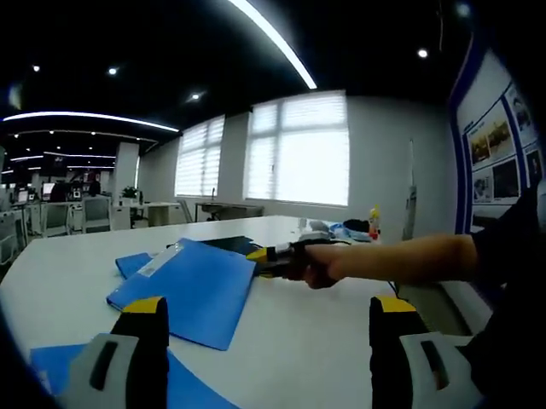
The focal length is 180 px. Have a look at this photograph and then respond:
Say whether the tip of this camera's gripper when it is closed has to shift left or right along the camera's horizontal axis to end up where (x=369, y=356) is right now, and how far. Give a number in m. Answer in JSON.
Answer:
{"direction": "right", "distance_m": 0.139}

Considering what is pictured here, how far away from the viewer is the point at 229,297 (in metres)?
0.31

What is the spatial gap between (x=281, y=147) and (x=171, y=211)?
8.128 ft

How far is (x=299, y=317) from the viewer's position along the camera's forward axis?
0.28 meters

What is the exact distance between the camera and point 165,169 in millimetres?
4677

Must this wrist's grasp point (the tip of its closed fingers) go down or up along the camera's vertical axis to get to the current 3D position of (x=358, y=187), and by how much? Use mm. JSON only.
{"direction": "up", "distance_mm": 427}

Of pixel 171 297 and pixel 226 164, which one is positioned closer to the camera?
pixel 171 297

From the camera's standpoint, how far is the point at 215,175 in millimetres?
3486

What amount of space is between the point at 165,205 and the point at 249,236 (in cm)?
305.0

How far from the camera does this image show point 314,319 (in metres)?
0.27

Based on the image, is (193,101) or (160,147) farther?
(160,147)

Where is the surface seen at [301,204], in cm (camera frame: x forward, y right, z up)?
(255.0, 43.2, 17.4)

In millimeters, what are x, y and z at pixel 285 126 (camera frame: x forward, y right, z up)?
(2637, 226, 1443)

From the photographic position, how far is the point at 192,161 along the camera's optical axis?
393.1 cm

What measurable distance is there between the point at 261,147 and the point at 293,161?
67.7 centimetres

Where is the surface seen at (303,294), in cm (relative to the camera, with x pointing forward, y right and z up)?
(36.3, 7.0, -17.0)

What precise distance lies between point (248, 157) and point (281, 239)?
2.46 metres

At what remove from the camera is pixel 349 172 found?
216.1 cm

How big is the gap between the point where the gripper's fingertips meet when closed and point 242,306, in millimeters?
215

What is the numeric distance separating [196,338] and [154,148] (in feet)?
21.95

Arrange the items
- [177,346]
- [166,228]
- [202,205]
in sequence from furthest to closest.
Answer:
1. [202,205]
2. [166,228]
3. [177,346]

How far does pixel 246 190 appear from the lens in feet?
10.14

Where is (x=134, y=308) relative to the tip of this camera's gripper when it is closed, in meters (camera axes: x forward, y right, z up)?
(-0.062, -0.067, 0.003)

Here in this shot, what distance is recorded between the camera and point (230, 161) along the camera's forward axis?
3.24 meters

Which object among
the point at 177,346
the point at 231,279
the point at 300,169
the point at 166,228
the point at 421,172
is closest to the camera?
the point at 177,346

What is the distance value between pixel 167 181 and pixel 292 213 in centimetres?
399.9
